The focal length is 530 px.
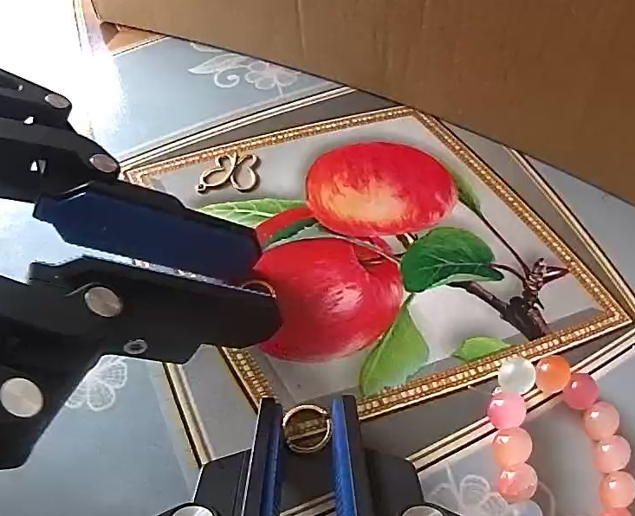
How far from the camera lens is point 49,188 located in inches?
4.46

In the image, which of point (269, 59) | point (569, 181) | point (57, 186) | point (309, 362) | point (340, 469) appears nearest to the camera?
point (340, 469)

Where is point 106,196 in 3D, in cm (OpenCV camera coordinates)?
(-4.9, -1.5, 11.7)

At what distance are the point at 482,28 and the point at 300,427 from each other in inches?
4.95

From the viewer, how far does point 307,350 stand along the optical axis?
0.14 metres

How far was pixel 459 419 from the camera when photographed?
4.97 inches

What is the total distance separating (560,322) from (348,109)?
0.11 m

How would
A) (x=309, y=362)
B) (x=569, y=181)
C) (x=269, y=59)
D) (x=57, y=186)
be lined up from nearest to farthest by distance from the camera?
(x=57, y=186), (x=309, y=362), (x=569, y=181), (x=269, y=59)

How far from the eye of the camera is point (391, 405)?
129 mm

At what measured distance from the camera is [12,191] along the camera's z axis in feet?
0.38

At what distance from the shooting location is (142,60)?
0.708 feet

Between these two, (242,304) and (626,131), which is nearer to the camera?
(242,304)

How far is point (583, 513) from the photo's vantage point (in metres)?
0.11

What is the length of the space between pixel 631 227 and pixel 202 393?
0.15m

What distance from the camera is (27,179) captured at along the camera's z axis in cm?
11.5

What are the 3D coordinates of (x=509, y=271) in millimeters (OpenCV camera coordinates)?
(57, 4, 150)

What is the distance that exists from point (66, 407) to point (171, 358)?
0.04 meters

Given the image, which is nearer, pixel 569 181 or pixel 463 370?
pixel 463 370

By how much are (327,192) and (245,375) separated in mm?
65

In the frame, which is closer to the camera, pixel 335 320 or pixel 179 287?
pixel 179 287

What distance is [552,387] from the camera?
124mm

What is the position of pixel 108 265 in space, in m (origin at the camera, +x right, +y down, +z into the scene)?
(-0.043, 0.001, 0.103)

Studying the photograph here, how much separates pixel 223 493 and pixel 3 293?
0.172 ft
